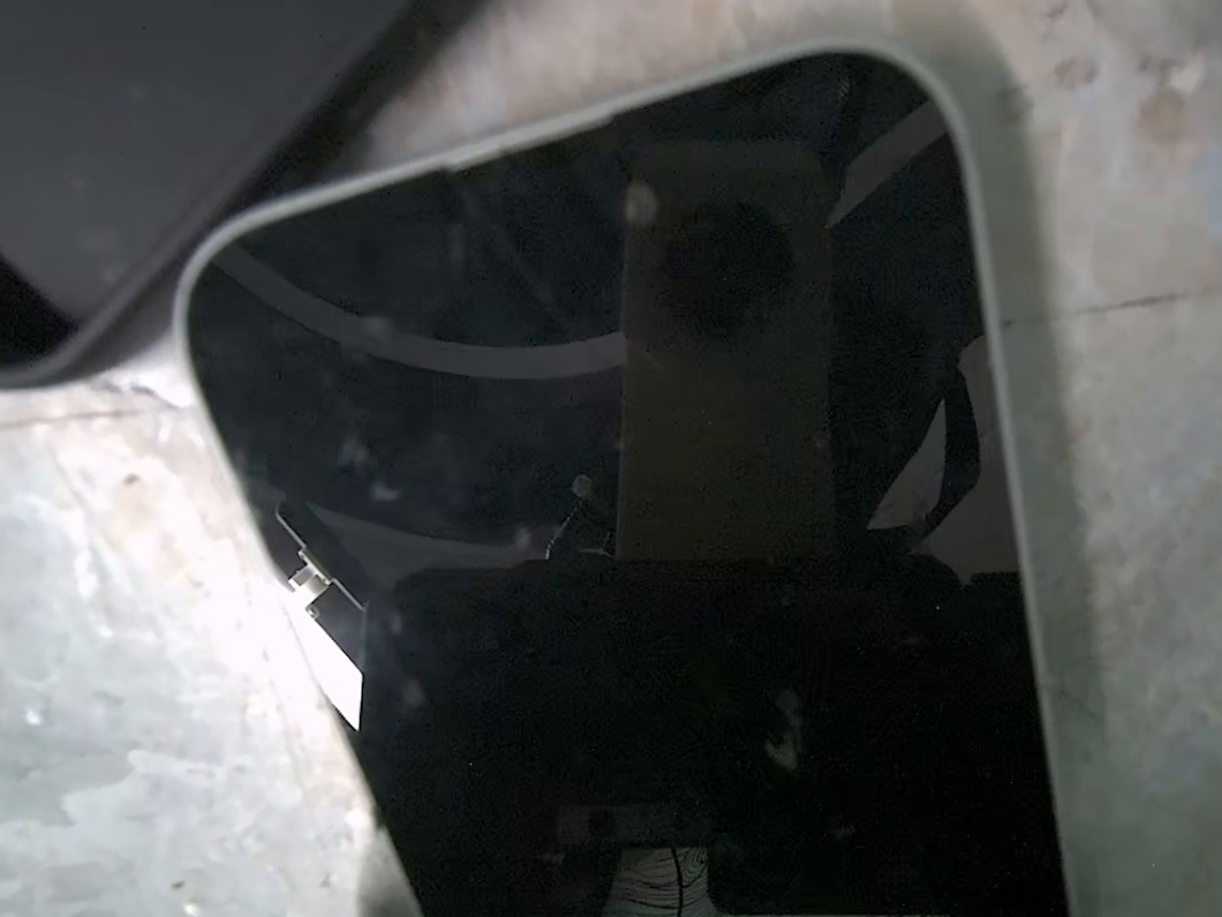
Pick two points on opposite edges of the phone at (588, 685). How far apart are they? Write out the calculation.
Actual size ≈ 7.3 cm
Edges: (343, 717), (1027, 630)
Size in pixels = √((1027 - 343)² + (717 - 630)²) = 690 px
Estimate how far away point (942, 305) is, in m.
0.07
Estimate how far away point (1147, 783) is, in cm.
9.1
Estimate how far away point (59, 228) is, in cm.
7.3
